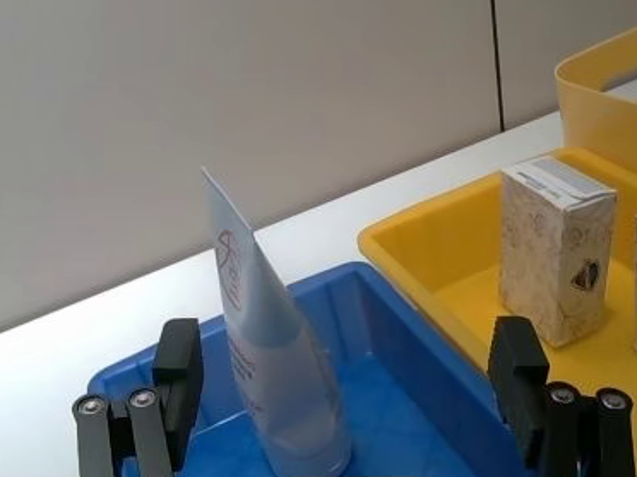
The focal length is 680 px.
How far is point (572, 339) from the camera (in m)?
0.411
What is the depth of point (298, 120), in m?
0.545
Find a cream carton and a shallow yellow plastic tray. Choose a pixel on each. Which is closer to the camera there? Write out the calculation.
Cream carton: pixel (557, 212), depth ≈ 36.2 cm
Shallow yellow plastic tray: pixel (435, 248), depth ≈ 45.6 cm
Depths: 36.2 < 45.6
Closer: cream carton
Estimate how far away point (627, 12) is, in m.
0.640
